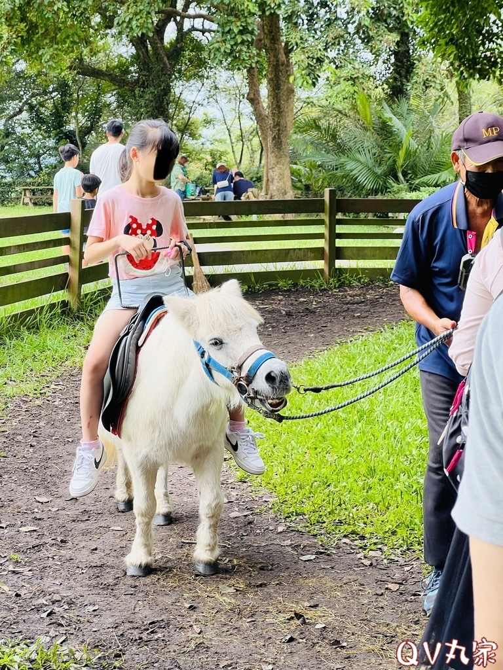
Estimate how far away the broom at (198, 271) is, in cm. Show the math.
Edge pixels: (188, 235), (208, 290)
Actual size ≈ 37.7 cm
Size in pixels = sqrt((208 - 188)^2 + (290 - 235)^2) = 59 px
Focal length ≈ 700 px
Distance = focal length * actual size / size in pixels = 700 * 37.7 / 59 = 447.3 cm
